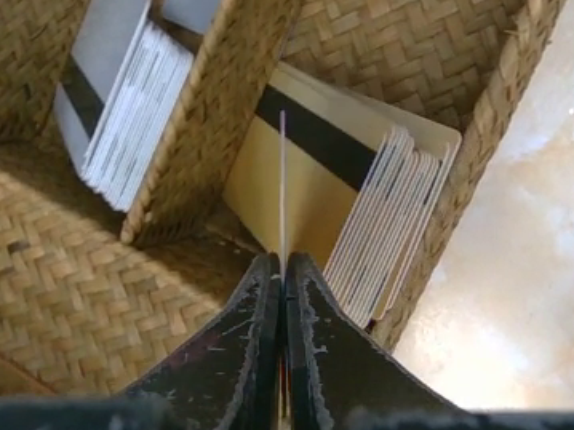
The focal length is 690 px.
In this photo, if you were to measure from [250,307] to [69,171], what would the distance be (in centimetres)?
18.2

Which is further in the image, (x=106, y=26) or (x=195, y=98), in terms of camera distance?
(x=106, y=26)

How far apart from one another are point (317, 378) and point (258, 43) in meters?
0.172

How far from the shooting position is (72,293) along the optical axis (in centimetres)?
30.3

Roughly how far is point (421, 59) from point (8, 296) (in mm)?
208

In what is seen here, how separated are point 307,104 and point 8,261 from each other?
0.537 feet

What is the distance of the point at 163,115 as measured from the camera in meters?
0.215

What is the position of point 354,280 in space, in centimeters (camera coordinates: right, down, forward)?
(2.0, 1.9, 20.4)

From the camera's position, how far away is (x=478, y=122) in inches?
7.82

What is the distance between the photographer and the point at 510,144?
0.798ft

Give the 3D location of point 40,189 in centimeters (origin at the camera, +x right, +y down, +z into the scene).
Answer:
(-8.4, -0.9, 23.8)

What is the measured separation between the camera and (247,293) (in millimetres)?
117

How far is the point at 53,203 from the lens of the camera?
22.7 centimetres

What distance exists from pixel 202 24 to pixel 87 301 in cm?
12.8

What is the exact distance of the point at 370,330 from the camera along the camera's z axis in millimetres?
204

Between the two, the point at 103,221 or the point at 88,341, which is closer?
the point at 103,221

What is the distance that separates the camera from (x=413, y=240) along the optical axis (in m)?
0.196

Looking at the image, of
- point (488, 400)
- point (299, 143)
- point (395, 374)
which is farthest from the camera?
point (488, 400)

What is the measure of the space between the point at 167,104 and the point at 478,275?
0.415 feet

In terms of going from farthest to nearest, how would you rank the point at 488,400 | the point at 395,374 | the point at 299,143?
1. the point at 488,400
2. the point at 299,143
3. the point at 395,374

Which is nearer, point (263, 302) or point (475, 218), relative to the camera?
point (263, 302)

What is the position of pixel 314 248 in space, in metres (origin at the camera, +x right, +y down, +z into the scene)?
(0.009, 0.010, 0.217)

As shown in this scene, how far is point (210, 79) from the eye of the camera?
21.3cm
